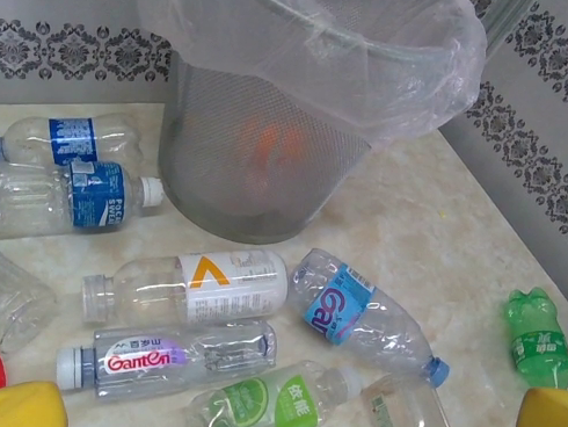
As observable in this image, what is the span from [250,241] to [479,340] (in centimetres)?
31.8

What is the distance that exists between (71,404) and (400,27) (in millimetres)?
474

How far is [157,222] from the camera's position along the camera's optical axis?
506mm

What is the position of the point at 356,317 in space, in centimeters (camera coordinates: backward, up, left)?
(-46.4, -10.7, -7.5)

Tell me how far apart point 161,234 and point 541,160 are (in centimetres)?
61.4

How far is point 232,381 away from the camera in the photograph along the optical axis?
41.7 centimetres

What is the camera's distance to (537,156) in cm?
74.7

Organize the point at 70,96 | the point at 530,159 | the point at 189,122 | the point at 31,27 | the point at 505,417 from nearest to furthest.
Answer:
1. the point at 189,122
2. the point at 31,27
3. the point at 505,417
4. the point at 70,96
5. the point at 530,159

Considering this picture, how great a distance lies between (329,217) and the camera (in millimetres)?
608

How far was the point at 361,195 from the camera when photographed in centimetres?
65.9

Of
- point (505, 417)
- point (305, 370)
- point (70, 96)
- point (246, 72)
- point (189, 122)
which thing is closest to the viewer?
point (246, 72)

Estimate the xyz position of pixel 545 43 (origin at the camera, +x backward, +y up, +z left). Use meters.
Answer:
(-0.716, 0.264, -0.407)

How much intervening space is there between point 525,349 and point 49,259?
21.55 inches

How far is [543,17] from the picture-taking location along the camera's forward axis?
0.713 metres

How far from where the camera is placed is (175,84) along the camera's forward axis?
439 mm

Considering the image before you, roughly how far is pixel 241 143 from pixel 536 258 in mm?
580

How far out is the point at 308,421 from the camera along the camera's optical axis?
0.375 m

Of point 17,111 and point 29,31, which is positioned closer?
point 29,31

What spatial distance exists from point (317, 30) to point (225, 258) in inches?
8.57

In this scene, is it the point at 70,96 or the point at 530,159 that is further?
the point at 530,159

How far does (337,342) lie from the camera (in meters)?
0.461

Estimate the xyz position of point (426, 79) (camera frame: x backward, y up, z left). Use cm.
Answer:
(-35.0, 10.1, -10.8)

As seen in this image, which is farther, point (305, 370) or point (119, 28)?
point (119, 28)
